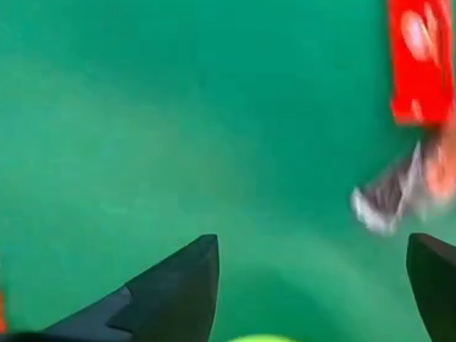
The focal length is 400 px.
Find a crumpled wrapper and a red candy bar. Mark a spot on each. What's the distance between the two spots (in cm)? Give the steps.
Crumpled wrapper: pixel (422, 176), depth: about 23.6 cm
Red candy bar: pixel (420, 42), depth: about 22.1 cm
Gap in the image plane: about 7.5 cm
Depth gap = 23.6 - 22.1 = 1.5 cm
Straight-line distance = sqrt(gap in the image plane^2 + depth gap^2) = sqrt(7.5^2 + 1.5^2) = 7.6 cm
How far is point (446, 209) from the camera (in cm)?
23.6
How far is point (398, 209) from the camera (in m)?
0.238
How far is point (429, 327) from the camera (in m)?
0.093
